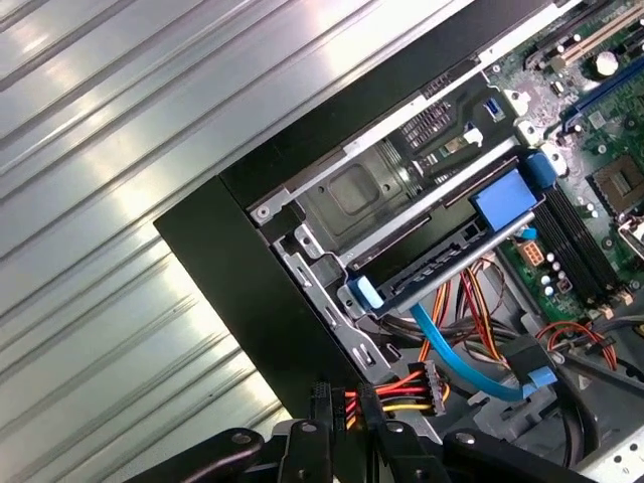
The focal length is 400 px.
camera-nearest of pixel (202,153) and pixel (472,377): Pixel (472,377)
measured depth of pixel (307,164): 17.4 centimetres
pixel (585,203) camera range: 34.4 centimetres
pixel (617,344) camera range: 35.8 centimetres
depth reading for pixel (134,365): 34.2 centimetres
